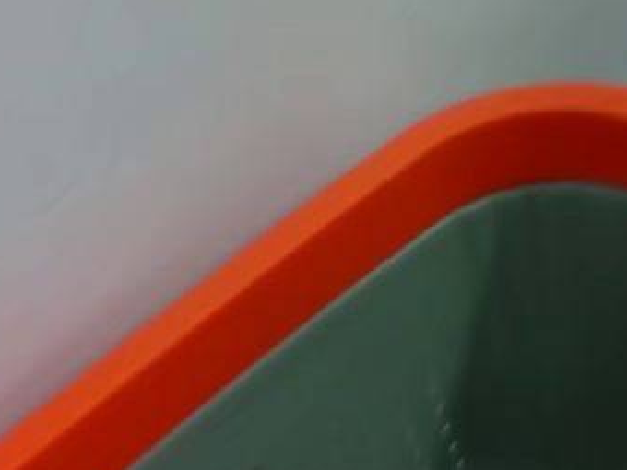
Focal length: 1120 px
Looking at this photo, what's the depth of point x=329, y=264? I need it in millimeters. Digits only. 244
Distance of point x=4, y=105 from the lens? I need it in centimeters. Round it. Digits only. 20
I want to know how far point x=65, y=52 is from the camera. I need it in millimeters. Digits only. 203
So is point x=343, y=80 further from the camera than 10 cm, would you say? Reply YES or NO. YES
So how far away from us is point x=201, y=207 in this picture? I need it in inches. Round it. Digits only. 10
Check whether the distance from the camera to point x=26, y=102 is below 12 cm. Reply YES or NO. NO
